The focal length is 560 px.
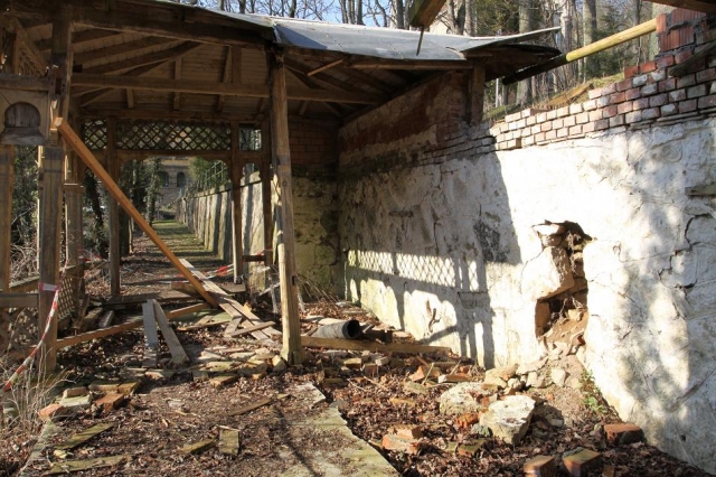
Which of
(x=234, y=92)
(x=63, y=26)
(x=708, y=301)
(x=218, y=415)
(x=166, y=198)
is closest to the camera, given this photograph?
(x=708, y=301)

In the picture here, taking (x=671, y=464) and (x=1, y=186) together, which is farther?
(x=1, y=186)

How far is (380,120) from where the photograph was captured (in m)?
8.62

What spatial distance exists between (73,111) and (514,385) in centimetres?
759

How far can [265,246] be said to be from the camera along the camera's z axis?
9.95 metres

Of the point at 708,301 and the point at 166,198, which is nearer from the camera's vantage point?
the point at 708,301

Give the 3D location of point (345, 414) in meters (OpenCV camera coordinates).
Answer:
(-0.11, 1.45, 4.57)

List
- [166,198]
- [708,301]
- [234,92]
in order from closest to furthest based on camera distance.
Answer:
1. [708,301]
2. [234,92]
3. [166,198]

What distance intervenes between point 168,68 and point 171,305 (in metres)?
3.63

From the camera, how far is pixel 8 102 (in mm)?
4805

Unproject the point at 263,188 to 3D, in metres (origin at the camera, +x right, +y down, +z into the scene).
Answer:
(-1.73, -0.91, 10.16)

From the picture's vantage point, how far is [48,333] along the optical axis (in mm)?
5059

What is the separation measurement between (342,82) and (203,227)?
1816 cm

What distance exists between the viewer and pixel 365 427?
4406 millimetres

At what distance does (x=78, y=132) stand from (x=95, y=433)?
6546mm

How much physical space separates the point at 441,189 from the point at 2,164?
4.74m

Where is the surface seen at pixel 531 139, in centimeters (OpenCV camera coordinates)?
(166, -95, 531)

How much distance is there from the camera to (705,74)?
363 cm

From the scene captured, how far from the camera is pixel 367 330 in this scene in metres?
6.77

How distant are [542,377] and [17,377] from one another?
4.48 metres

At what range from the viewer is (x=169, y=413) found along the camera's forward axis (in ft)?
14.4

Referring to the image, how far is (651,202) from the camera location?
4.07 m

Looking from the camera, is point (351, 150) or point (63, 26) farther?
point (351, 150)
